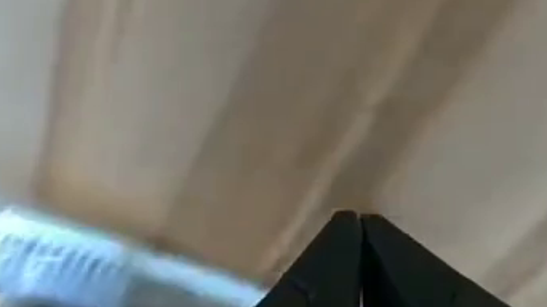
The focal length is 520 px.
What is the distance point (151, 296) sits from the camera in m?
0.119

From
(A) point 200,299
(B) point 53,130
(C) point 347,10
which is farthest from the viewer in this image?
(A) point 200,299

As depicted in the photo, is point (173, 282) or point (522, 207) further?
point (173, 282)

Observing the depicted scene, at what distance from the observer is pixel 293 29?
7.6 cm

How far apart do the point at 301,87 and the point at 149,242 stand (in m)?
0.050

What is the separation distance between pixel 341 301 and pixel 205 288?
53 mm

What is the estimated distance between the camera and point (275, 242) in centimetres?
10.2

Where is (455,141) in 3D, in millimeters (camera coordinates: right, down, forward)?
(30, -2, 84)

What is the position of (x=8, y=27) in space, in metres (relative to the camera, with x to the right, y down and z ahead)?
(-0.042, -0.020, 0.085)

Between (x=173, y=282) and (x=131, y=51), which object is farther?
(x=173, y=282)

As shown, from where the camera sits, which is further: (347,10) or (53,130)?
(53,130)

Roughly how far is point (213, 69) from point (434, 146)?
0.125ft

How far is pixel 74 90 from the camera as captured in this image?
90mm

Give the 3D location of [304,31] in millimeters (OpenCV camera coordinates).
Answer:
(5, -18, 76)

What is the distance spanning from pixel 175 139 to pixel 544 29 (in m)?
0.062

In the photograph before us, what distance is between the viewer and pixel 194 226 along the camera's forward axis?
10.3cm

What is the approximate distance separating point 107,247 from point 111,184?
0.018 m

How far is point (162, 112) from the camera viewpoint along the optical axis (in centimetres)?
8.8

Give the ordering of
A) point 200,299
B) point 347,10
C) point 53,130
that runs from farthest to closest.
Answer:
point 200,299
point 53,130
point 347,10

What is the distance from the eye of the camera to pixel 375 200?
9.3 centimetres

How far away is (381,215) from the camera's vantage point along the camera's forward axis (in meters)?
0.097

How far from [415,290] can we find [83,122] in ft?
0.205

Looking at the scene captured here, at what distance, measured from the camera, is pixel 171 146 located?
0.092 m
